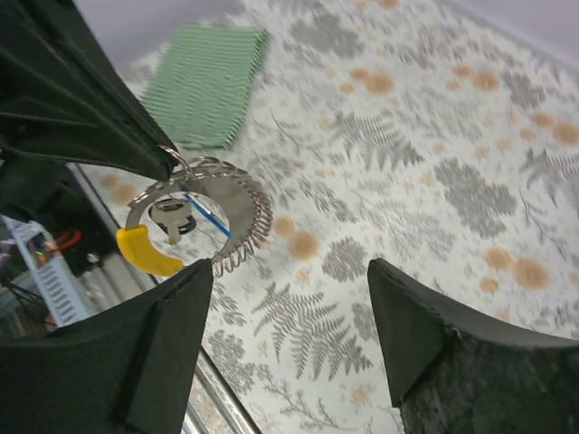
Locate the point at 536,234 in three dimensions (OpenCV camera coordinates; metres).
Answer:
(0.320, 0.018, 0.460)

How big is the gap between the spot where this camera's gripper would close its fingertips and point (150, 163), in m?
0.083

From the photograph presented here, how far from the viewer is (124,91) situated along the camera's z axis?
157 mm

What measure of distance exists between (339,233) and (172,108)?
35.4 centimetres

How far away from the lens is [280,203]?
0.512 metres

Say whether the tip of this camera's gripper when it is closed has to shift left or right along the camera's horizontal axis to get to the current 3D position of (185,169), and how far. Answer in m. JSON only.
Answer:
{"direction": "left", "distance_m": 0.054}

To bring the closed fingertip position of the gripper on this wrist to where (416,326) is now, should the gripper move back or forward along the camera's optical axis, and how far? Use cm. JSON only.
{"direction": "back", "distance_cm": 5.3}

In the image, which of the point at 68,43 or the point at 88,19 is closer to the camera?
the point at 68,43

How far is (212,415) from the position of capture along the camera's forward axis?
15.87 inches

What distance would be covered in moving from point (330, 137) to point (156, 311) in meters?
0.496

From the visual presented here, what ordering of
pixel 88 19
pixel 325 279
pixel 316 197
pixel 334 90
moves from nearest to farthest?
pixel 325 279 → pixel 316 197 → pixel 334 90 → pixel 88 19

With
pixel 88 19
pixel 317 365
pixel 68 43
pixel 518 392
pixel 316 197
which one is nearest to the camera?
pixel 518 392

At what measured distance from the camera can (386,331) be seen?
12.6 centimetres

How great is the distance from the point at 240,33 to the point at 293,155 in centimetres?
28.2

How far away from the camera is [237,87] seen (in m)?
0.599

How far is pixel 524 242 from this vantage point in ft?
1.497

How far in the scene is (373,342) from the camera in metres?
0.421

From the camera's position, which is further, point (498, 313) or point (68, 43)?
point (498, 313)

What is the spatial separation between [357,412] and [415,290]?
34.8 centimetres

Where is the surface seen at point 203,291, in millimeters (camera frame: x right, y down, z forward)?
(-35, 27, 138)

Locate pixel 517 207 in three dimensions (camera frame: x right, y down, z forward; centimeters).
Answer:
(30.5, -1.9, 47.7)

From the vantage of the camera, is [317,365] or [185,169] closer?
[185,169]

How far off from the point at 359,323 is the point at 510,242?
0.226 meters

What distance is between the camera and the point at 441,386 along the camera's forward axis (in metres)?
0.081

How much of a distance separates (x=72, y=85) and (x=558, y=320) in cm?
51.6

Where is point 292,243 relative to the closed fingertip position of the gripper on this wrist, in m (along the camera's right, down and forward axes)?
(0.001, 0.012, 0.335)

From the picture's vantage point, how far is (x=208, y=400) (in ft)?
1.345
